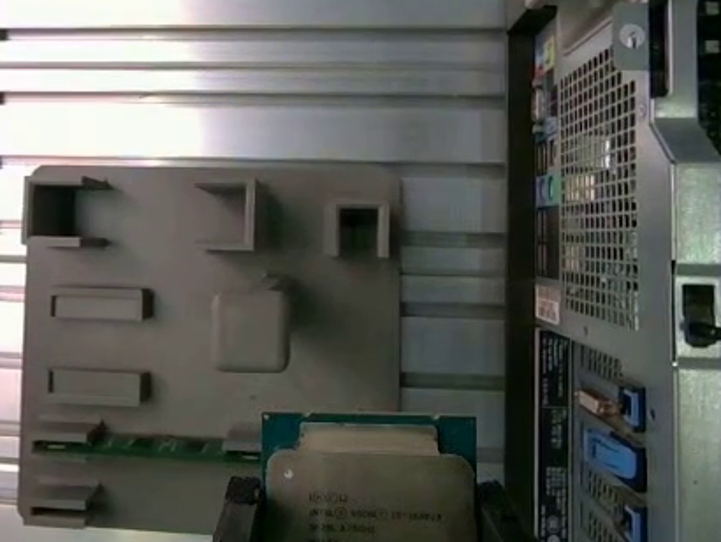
- will need to grip the fixture plate, how wide is it
Answer in cm. Tell me briefly.
- 21.7 cm
- Say the depth of the fixture plate. Answer in cm. Tell me briefly.
- Roughly 26.1 cm.
